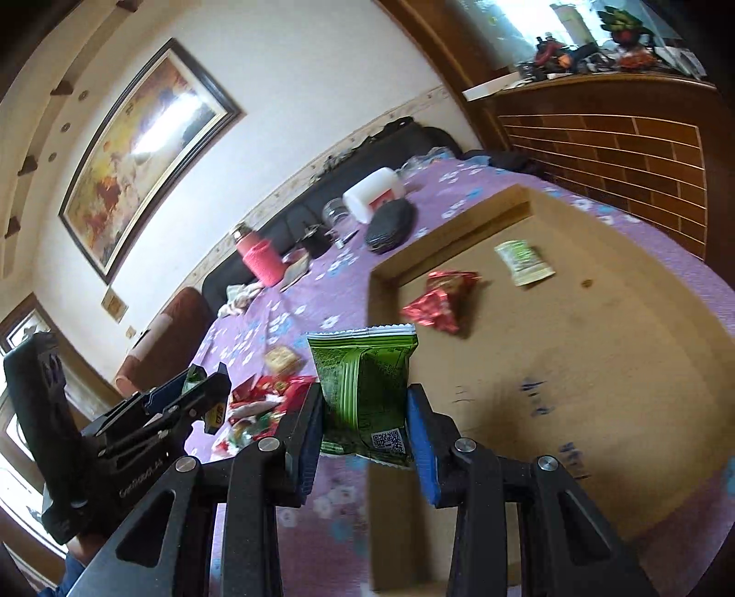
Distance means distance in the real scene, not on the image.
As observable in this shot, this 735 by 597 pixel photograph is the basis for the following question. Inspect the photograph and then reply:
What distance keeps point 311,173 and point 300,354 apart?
159.7 cm

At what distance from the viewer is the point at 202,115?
4.219 ft

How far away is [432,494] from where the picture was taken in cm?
6.6

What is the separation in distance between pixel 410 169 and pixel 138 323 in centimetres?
258.9

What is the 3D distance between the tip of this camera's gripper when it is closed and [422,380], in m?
0.093

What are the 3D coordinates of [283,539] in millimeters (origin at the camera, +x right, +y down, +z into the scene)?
(-63, 175, 164)

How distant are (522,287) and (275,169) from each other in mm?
1784

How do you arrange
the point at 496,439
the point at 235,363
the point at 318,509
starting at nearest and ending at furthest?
1. the point at 496,439
2. the point at 318,509
3. the point at 235,363

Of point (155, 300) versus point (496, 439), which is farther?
point (155, 300)

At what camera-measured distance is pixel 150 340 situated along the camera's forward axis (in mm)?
1341

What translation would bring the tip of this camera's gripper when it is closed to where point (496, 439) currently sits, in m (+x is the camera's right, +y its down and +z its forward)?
(0.076, 0.034, 0.010)

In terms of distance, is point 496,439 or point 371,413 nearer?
point 371,413

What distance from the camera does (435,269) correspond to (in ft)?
1.014

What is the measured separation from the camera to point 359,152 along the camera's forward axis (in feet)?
4.747

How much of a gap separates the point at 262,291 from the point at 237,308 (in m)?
0.083

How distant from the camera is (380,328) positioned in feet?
0.382

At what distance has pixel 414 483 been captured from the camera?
5.98 inches

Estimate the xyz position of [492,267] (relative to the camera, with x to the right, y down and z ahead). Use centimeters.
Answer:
(12.4, -4.7, 24.8)

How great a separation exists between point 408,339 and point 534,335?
11.6 centimetres

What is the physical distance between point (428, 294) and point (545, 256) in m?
0.118

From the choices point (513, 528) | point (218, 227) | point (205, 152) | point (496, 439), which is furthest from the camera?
point (218, 227)

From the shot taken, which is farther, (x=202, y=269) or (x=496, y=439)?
(x=202, y=269)

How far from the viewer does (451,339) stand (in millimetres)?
221

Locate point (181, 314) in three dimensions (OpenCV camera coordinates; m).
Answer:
(-1.233, -0.019, 1.634)

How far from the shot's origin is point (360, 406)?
0.348ft

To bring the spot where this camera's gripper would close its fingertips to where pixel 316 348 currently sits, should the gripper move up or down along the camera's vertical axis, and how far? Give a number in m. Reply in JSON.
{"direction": "up", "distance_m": 0.022}

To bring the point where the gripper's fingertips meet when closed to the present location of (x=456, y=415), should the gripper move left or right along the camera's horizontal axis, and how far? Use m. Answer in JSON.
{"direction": "right", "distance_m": 0.060}
